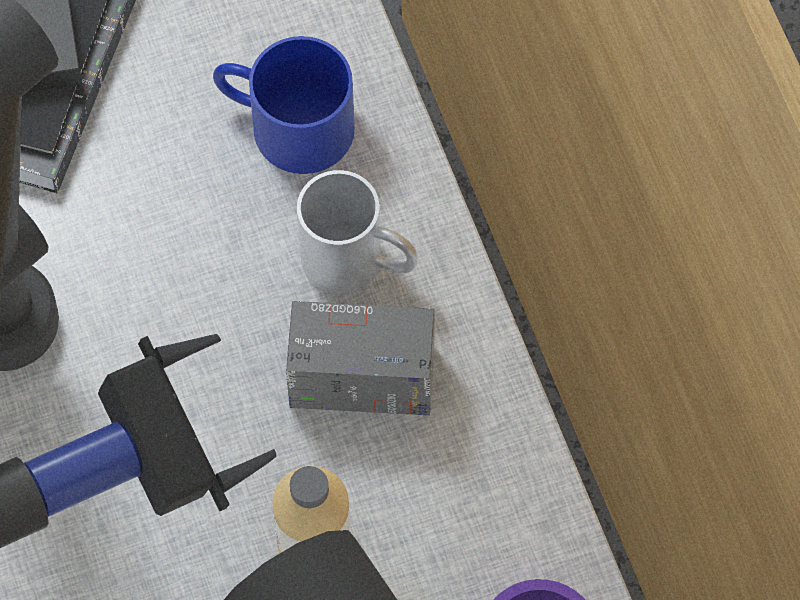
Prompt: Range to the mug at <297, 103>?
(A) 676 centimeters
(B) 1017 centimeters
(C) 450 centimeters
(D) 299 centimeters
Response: D

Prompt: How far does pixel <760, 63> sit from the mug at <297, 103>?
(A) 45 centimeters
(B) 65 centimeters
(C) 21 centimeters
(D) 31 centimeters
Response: B

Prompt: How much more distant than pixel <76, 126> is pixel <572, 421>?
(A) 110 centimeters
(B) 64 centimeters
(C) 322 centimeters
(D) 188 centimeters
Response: B

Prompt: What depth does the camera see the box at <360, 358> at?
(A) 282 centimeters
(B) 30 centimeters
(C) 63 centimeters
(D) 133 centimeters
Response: A

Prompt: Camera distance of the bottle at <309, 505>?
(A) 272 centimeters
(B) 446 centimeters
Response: A

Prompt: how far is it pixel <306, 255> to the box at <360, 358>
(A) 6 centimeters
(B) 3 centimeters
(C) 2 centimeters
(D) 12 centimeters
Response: D

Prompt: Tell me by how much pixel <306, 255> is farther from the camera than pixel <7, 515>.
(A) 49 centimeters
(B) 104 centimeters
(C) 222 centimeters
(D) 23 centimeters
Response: A

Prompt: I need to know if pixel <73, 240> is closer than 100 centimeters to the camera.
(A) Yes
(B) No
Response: B

